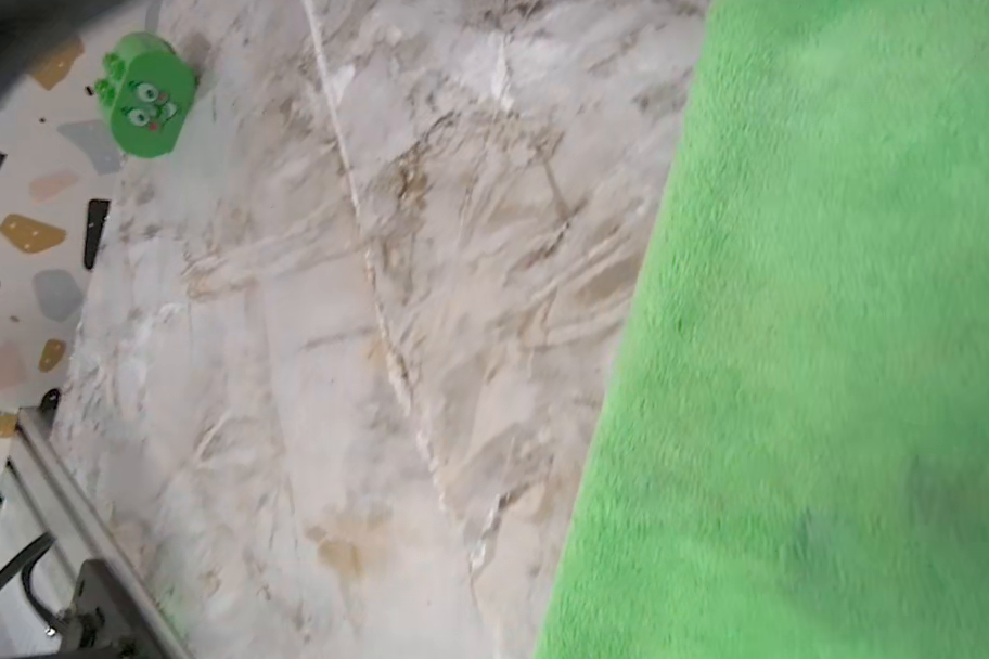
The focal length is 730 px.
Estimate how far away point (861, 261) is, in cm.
18.1
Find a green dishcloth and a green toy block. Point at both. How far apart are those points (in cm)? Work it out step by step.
Green dishcloth: pixel (914, 414), depth: about 17.0 cm
Green toy block: pixel (149, 84), depth: about 43.1 cm
Offset in the image plane: about 37.0 cm
Depth offset = 43.1 - 17.0 = 26.1 cm
Total distance = sqrt(offset in the image plane^2 + depth offset^2) = sqrt(37.0^2 + 26.1^2) = 45.3 cm
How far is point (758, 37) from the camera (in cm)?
20.7
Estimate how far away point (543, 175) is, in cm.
25.6
